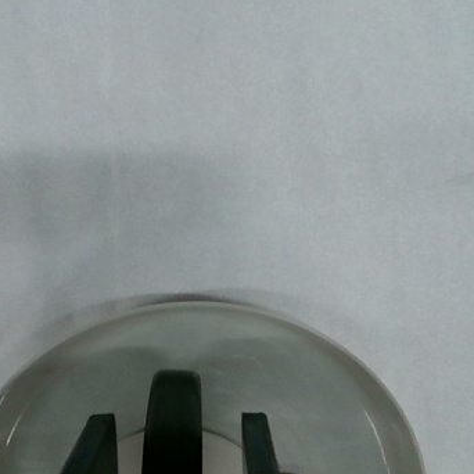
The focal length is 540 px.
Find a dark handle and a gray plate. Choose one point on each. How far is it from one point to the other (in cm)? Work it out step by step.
Dark handle: at (172, 467), depth ≈ 15.6 cm
Gray plate: at (319, 381), depth ≈ 21.5 cm
Gap in the image plane ≈ 5.5 cm
Depth gap = 21.5 − 15.6 = 5.9 cm
Total distance = √(gap in the image plane² + depth gap²) = √(5.5² + 5.9²) = 8.1 cm
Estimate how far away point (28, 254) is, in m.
0.210
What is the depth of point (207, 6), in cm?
19.3
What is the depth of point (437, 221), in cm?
21.1
